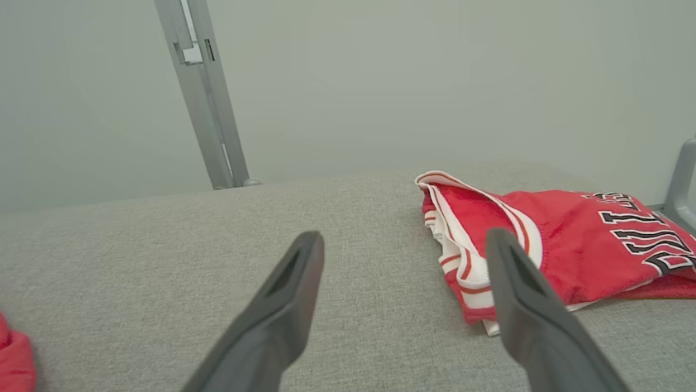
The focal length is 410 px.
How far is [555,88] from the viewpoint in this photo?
0.754m

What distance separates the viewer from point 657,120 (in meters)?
0.778

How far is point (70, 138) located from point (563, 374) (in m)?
0.909

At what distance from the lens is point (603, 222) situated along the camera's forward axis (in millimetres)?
302

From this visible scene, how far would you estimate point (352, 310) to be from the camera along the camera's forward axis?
0.282m

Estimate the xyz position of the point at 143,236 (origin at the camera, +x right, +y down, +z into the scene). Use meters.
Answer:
(-0.190, 0.038, 0.404)

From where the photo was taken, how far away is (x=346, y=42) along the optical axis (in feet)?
2.384

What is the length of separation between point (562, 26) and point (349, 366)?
0.725 meters

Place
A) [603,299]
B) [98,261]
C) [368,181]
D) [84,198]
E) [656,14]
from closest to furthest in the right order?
1. [603,299]
2. [98,261]
3. [368,181]
4. [656,14]
5. [84,198]

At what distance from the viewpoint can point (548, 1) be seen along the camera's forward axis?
2.255 feet

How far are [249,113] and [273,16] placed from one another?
17.7cm

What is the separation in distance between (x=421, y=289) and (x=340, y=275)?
0.065 metres

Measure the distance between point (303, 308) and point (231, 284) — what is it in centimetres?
24.4

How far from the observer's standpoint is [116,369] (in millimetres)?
260

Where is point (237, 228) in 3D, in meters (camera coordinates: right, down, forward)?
(-0.102, 0.032, 0.399)

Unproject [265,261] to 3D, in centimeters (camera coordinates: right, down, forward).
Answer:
(-6.6, 5.5, 34.3)

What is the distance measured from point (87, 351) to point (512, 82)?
2.439 feet

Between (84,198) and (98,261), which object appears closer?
(98,261)

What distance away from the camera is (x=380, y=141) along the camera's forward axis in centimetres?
80.9

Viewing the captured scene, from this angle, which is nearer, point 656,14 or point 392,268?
point 392,268

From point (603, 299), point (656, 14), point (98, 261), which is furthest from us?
point (656, 14)

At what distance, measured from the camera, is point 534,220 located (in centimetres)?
30.8

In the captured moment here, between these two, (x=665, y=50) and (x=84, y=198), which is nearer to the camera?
(x=665, y=50)
